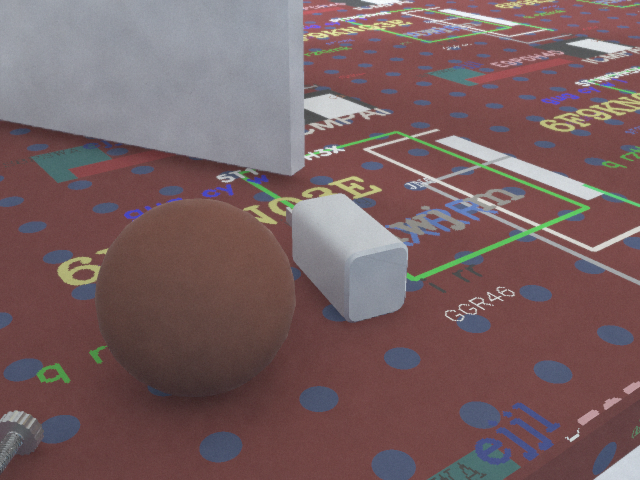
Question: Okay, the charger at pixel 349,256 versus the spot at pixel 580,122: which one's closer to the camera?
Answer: The charger at pixel 349,256, I think.

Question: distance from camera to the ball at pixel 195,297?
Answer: Around 7.1 inches.

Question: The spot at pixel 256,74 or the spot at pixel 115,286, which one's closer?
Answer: The nearer one is the spot at pixel 115,286.

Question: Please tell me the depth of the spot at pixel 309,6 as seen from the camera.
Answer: I'd say 31.2 inches.

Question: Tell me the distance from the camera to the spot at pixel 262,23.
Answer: Looks like 12.6 inches.

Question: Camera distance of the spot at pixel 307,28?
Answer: Around 27.1 inches.

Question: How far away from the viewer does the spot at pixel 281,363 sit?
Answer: That's 8.9 inches.

